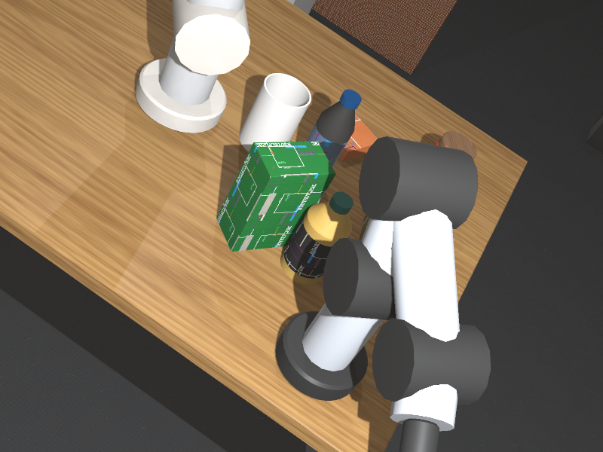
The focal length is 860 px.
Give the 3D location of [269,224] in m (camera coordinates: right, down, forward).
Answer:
(-0.045, -0.003, 1.195)

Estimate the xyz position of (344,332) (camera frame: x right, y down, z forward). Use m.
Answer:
(0.053, 0.129, 1.042)

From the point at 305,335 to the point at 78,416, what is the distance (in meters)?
1.04

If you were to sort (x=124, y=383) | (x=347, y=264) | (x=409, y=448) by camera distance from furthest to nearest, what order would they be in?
(x=124, y=383), (x=347, y=264), (x=409, y=448)

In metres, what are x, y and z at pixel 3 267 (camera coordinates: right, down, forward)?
(-0.743, 0.102, 2.141)

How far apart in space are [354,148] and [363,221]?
0.14m

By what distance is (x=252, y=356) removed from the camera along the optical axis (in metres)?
1.11

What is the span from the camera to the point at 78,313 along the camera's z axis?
213.9 centimetres

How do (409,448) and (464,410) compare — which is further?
(464,410)

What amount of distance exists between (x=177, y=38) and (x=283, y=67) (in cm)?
37.4

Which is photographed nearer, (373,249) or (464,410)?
(373,249)

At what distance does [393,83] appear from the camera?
166.3 cm

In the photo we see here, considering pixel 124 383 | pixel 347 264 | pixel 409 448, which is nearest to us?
pixel 409 448

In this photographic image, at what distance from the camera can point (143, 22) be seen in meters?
1.48

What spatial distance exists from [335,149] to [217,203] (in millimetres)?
197

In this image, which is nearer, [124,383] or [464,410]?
[124,383]

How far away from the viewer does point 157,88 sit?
1.33 metres

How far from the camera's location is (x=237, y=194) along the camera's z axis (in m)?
1.19

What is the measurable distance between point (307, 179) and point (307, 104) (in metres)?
0.21

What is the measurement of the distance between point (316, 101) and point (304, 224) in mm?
418

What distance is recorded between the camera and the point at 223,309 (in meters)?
1.14

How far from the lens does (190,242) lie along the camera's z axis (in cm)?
119.5

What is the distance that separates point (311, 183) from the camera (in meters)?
1.16
